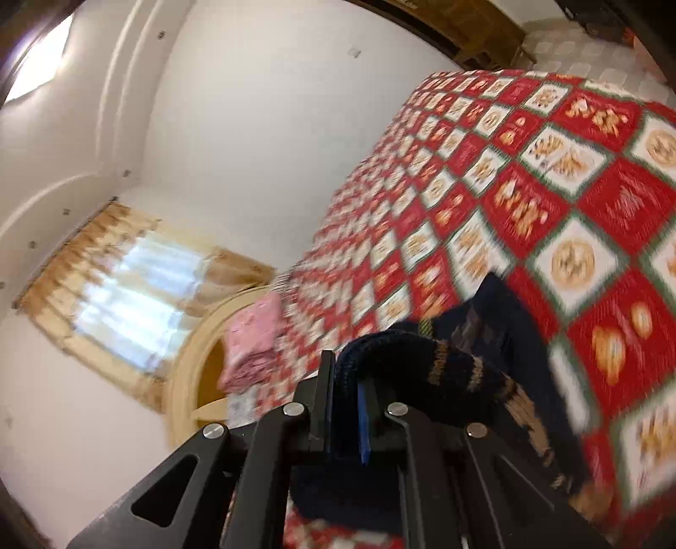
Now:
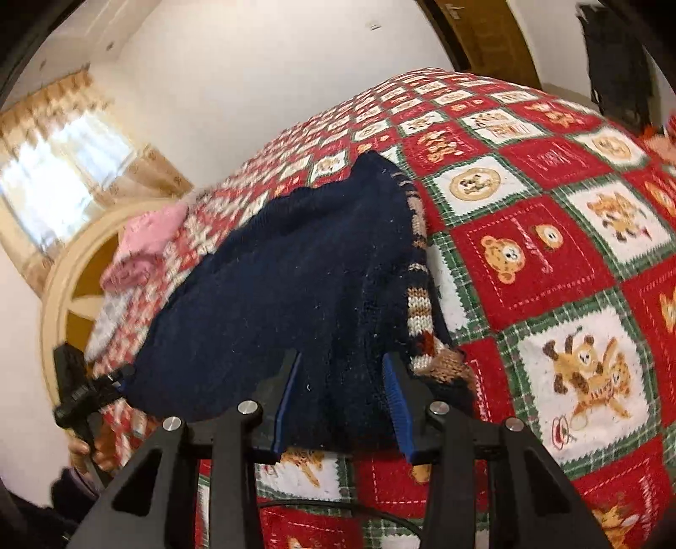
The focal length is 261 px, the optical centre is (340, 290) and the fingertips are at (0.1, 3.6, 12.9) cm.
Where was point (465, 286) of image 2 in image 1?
[583, 393]
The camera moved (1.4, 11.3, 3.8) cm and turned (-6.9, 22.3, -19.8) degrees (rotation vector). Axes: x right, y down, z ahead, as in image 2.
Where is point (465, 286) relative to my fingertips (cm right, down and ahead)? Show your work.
Match in image 1: (583, 393)
Lens distortion: too large to triangulate
Depth by eye ≈ 15.5 cm
Right of the camera ≈ 8.1 cm
Down from the camera ≈ -0.3 cm
From the fingertips = (right, down, depth) - fingertips = (8.1, -0.3, 15.5) - (0.1, 3.6, 12.9) = (8.0, -3.9, 2.6) cm
Would the fingertips close on that exact spot? no
